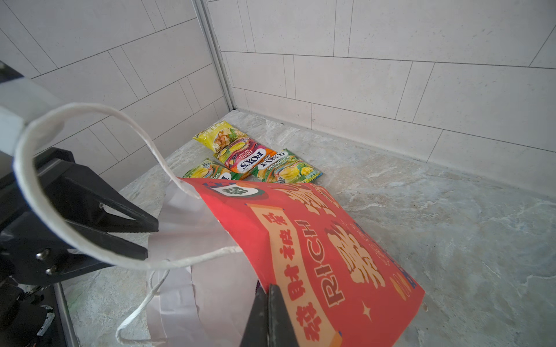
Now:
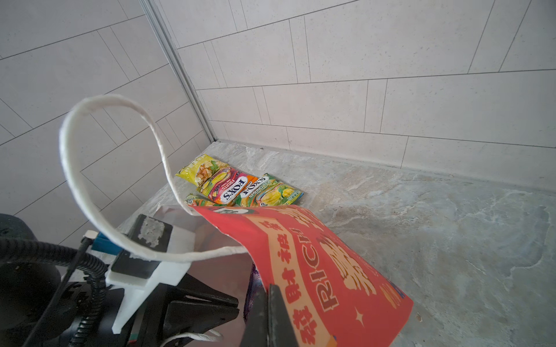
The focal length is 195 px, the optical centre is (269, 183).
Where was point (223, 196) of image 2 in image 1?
[240, 165]
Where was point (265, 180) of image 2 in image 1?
[284, 155]
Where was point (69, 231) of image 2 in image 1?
hidden
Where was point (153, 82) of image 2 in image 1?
[178, 37]
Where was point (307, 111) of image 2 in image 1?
[337, 89]
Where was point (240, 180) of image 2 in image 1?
[258, 152]
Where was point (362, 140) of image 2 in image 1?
[391, 128]
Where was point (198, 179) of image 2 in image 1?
[216, 145]
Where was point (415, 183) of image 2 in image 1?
[440, 180]
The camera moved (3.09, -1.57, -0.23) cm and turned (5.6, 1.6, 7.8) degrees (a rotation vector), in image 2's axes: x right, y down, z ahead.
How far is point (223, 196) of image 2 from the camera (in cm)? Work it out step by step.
In image 1: (240, 165)
Lens distortion: small
Corrected for the turn = (240, 165) rotated by (-5.6, -1.6, -7.8) degrees = (234, 188)
Disparity in x = 234 − 223 = 11 px
Pixels from centre = 234 − 269 = -35 px
Depth = (focal length × move right − pixels from centre × move ahead) ÷ disparity = (195 × 3.09 − (-35) × (-0.23)) ÷ 11 = (602.55 − 8.05) ÷ 11 = 594.5 ÷ 11 = 54.0 cm
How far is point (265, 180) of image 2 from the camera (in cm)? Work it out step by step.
In image 1: (284, 155)
Lens distortion: small
Corrected for the turn = (284, 155) rotated by (-5.6, -1.6, -7.8) degrees = (276, 173)
Disparity in x = 276 − 265 = 11 px
Pixels from centre = 276 − 269 = 7 px
Depth = (focal length × move right − pixels from centre × move ahead) ÷ disparity = (195 × 3.09 − 7 × (-0.23)) ÷ 11 = (602.55 − (-1.61)) ÷ 11 = 604.16 ÷ 11 = 54.9 cm
